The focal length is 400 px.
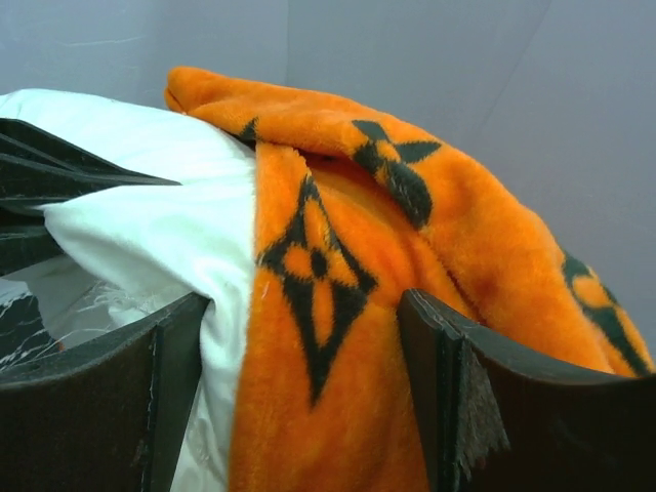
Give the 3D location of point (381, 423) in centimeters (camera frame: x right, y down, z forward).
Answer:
(1.7, 5.6, 12.9)

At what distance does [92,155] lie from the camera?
0.17 meters

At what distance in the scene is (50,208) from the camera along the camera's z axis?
0.461 feet

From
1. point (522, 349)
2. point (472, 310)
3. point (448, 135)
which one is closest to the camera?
point (522, 349)

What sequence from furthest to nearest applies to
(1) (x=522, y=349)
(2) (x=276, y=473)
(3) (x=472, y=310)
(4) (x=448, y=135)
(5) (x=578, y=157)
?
(4) (x=448, y=135), (5) (x=578, y=157), (3) (x=472, y=310), (2) (x=276, y=473), (1) (x=522, y=349)

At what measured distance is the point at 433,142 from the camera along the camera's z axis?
17.2 cm

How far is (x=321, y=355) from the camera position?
128 millimetres

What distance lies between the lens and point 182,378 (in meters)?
0.12

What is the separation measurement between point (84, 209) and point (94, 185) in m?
0.01

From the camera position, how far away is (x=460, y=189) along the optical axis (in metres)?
0.15

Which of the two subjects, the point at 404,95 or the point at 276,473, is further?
the point at 404,95

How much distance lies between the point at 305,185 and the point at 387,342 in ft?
0.23

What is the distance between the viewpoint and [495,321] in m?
0.13

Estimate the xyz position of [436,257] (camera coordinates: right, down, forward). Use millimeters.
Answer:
(40, 3, 150)

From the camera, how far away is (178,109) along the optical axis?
0.26 m

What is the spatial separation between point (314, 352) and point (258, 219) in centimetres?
5.4

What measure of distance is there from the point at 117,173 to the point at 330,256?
0.10 meters

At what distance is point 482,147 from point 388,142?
0.47 metres

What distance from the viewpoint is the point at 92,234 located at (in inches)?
5.40

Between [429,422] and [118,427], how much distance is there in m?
0.08

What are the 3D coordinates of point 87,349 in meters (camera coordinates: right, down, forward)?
(-0.051, 0.021, 0.084)

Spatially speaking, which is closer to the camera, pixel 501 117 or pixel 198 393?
pixel 198 393

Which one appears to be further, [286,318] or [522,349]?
[286,318]
